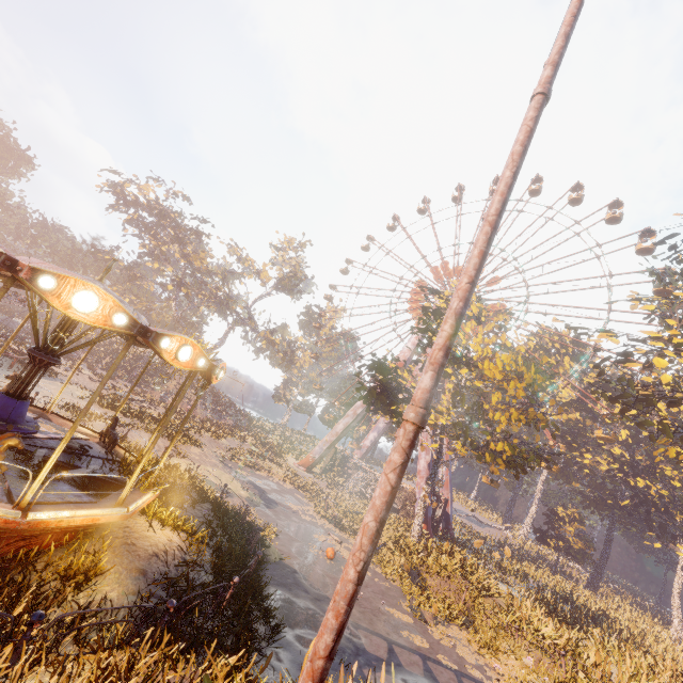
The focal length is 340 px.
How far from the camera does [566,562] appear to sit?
54594 millimetres

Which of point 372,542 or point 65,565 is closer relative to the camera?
point 372,542

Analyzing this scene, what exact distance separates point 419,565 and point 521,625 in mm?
5792

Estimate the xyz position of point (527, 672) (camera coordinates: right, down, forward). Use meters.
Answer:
(6.65, 11.84, 12.20)

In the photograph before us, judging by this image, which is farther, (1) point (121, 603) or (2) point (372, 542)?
(1) point (121, 603)

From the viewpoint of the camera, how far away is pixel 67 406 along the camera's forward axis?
59.0 ft

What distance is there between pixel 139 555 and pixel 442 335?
803cm

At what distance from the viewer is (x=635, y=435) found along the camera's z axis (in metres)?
44.5

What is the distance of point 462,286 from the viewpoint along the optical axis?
127 inches

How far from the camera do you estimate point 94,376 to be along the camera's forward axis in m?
35.8

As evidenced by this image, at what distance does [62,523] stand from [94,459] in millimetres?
4114

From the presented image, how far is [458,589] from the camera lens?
17.7 metres

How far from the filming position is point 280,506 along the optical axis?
21.2m

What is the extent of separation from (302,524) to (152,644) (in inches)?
604

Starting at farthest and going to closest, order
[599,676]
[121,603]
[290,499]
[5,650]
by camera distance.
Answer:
[290,499], [599,676], [121,603], [5,650]

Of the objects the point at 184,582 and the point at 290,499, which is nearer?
the point at 184,582

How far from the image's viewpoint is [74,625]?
4.81 m

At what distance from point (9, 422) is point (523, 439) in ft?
209

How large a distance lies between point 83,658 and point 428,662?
10814mm

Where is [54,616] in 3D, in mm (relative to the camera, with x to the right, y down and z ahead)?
(-4195, 4023, 5000)

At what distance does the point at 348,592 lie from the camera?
2506 millimetres

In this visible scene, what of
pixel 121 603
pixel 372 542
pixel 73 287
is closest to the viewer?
pixel 372 542

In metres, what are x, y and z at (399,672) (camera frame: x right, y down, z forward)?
(1.66, 9.48, 9.77)
